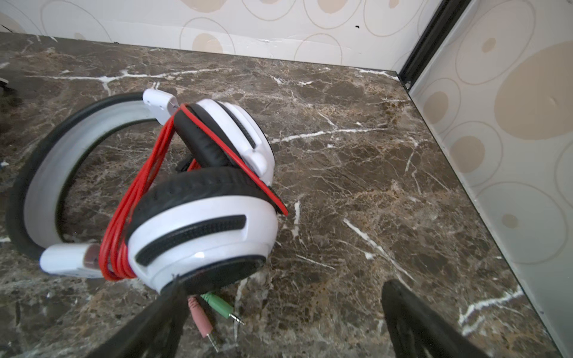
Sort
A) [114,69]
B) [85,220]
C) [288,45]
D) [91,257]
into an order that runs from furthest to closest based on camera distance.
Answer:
[288,45], [114,69], [85,220], [91,257]

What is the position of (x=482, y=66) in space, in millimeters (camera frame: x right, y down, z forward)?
(309, -162, 316)

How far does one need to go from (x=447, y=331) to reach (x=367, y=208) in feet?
0.58

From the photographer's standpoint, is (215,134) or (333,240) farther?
(333,240)

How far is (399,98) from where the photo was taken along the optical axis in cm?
36.2

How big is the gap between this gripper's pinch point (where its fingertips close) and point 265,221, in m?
0.04

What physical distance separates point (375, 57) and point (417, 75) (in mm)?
96

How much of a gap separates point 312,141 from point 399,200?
0.426ft

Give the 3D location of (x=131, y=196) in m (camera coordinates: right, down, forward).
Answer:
(-0.107, 0.013, 0.138)

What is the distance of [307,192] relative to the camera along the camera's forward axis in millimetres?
236

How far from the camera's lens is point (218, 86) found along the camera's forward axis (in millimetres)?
315

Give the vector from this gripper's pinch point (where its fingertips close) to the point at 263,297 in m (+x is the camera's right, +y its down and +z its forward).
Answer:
(-0.019, 0.049, 0.081)

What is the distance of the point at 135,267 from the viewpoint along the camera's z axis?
114 mm

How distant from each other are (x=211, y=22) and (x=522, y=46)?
473 millimetres

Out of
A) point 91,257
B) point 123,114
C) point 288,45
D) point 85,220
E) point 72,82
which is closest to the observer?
point 91,257

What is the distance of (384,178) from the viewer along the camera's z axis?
10.31 inches

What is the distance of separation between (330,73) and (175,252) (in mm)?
376

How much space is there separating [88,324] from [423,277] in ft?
0.96

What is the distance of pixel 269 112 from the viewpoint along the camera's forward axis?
11.79 inches

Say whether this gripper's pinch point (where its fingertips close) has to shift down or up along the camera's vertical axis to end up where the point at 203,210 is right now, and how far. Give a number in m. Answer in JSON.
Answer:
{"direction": "up", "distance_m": 0.033}

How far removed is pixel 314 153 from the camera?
0.27 m

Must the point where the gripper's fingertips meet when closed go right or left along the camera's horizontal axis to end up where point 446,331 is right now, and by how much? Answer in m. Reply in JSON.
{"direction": "right", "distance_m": 0.052}

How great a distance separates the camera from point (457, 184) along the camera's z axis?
0.27 m

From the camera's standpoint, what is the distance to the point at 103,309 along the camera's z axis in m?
0.16

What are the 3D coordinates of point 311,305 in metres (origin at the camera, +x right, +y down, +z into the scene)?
(0.022, 0.107, 0.177)

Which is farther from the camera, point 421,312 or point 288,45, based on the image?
point 288,45
